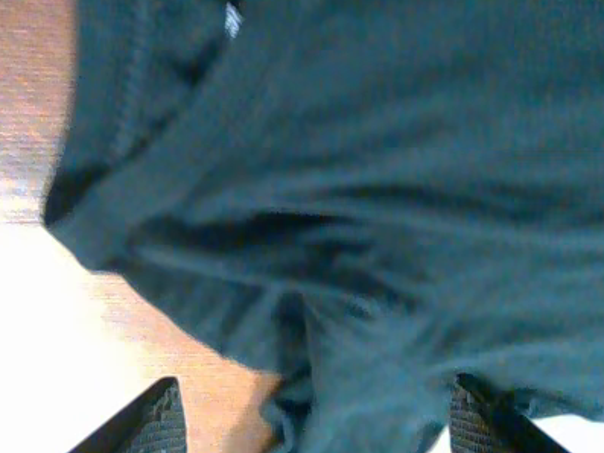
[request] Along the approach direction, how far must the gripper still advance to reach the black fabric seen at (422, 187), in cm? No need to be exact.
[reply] Around 11 cm to go.
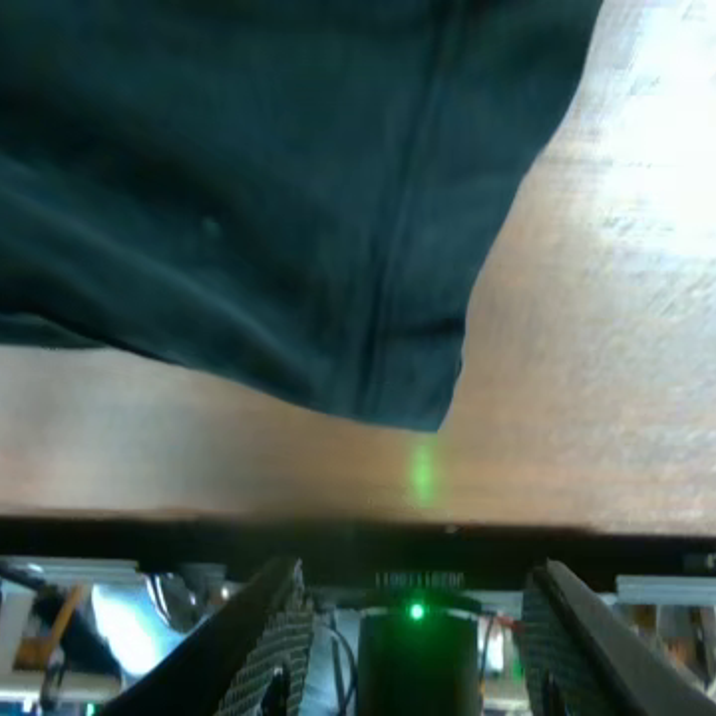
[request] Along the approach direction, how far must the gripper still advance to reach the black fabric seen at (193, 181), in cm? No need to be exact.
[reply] Around 6 cm to go.
